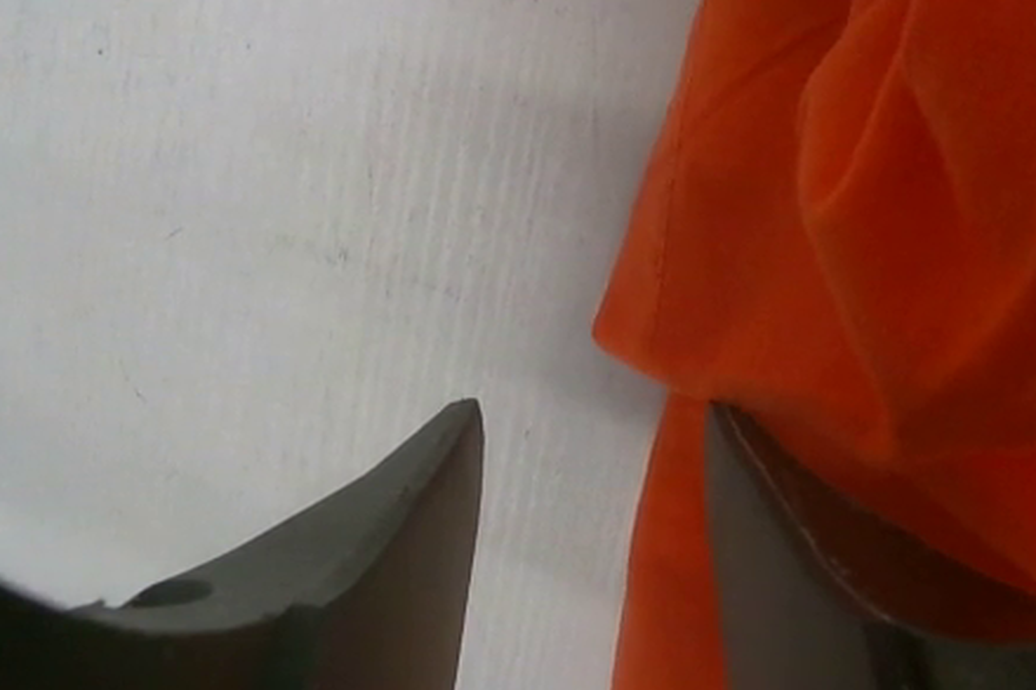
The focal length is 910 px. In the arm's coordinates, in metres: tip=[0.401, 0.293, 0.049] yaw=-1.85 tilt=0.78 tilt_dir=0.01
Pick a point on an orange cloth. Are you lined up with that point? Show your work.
Orange cloth: at (992, 210)
Going straight down, the gripper lands at: (646, 374)
Gap right in the picture ≈ 0.052 m
Gap up in the picture ≈ 0.036 m
Picture right, in the arm's axes = (cos(yaw), sin(yaw)) = (cos(-1.85), sin(-1.85)) = (-0.276, -0.961)
Picture up, in the arm's axes = (-sin(yaw), cos(yaw)) = (0.961, -0.276)
Move = gap right × picture right + gap up × picture up = 0.052 × (-0.276, -0.961) + 0.036 × (0.961, -0.276) = (0.020, -0.060) m
Target = tip + move = (0.401, 0.293) + (0.020, -0.060) = (0.421, 0.233) m
Length of the move = √(0.020² + (-0.060)²) = 0.063 m
Lined up (within 0.02 m)? 0.063 ≥ 0.02, so no
